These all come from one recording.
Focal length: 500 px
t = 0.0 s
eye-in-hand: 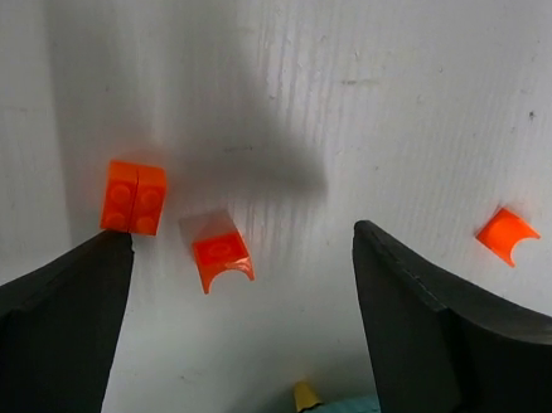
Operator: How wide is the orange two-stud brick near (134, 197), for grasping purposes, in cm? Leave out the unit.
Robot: 1.6
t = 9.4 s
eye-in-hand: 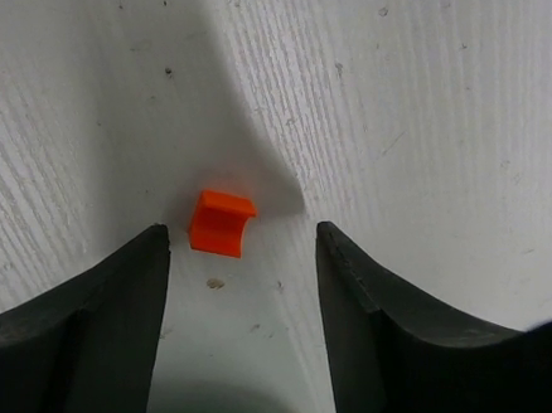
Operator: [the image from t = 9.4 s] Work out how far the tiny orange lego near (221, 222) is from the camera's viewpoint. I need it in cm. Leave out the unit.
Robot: 14.9
